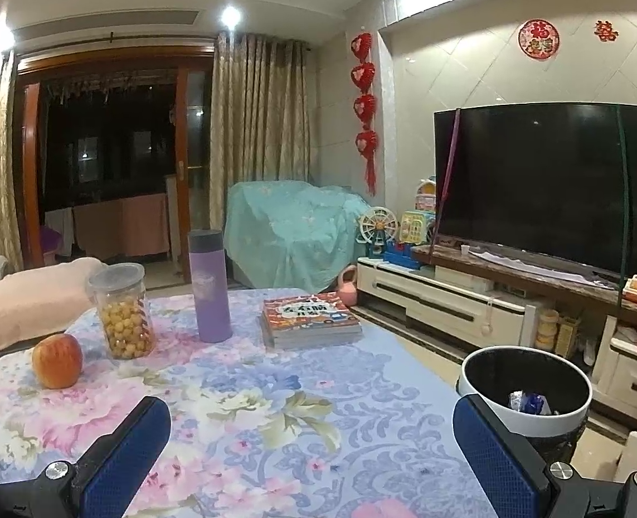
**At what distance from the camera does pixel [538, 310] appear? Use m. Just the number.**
1.21

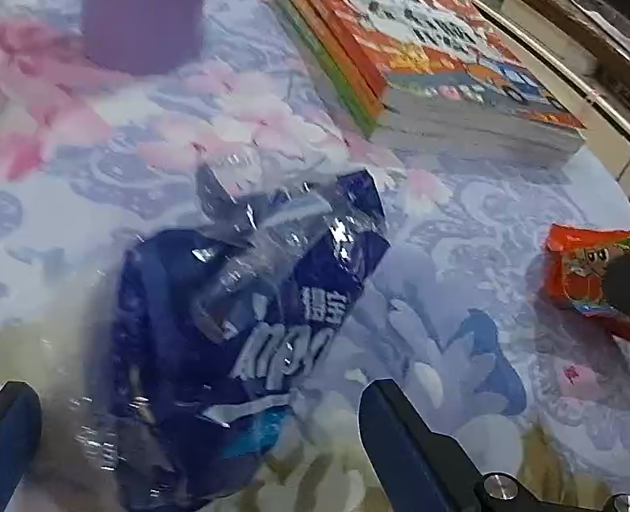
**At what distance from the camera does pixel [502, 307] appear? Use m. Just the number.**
0.19

